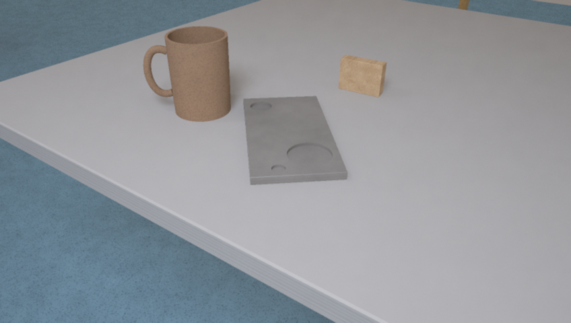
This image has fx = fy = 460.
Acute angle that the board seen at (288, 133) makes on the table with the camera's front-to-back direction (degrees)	7
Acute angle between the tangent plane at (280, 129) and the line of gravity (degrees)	90
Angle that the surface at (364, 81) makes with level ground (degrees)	90
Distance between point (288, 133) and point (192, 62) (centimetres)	15
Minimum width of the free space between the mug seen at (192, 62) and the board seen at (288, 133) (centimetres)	2
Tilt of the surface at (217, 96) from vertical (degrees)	1
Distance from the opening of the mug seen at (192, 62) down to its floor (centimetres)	10
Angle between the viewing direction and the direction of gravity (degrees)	58
